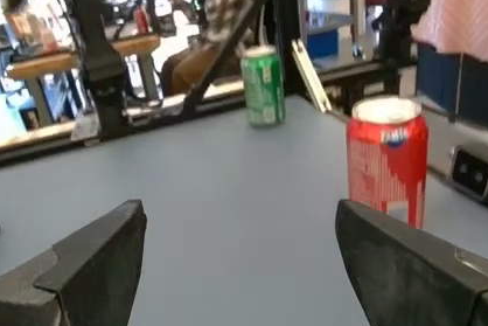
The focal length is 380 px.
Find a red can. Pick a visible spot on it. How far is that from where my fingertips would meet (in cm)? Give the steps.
Where the fingertips would meet: pixel (240, 219), depth ≈ 11.0 cm
Red can: pixel (387, 127), depth ≈ 30.8 cm
Ahead = object depth − fingertip depth = 30.8 − 11.0 = 19.8 cm
Right of the fingertips ≈ 13.9 cm
Down from the fingertips ≈ -4.0 cm
Distance = √(ahead² + right² + down²) = √(19.8² + 13.9² + (-4.0)²) = 24.5 cm
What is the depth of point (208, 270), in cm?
36.6
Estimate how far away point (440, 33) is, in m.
2.020
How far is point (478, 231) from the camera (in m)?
0.354
